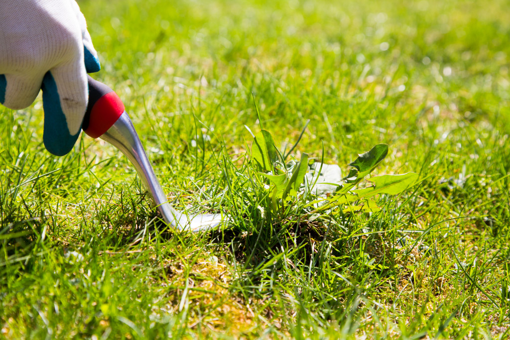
Euclidean pixel 227,271–the weeding tool at pixel 129,144 (centimeters): 11
foreground pick, the serrated leaf at pixel 388,184 vs pixel 461,174: serrated leaf at pixel 388,184
the red tool handle at pixel 101,109 depth (centimeters): 38
pixel 122,166 distance to camera (centimeters): 52
range delta pixel 263,218 minus the finger of glove at pixel 63,106 (centimeters): 6
the weeding tool at pixel 129,144 distance from lens (centimeters): 40
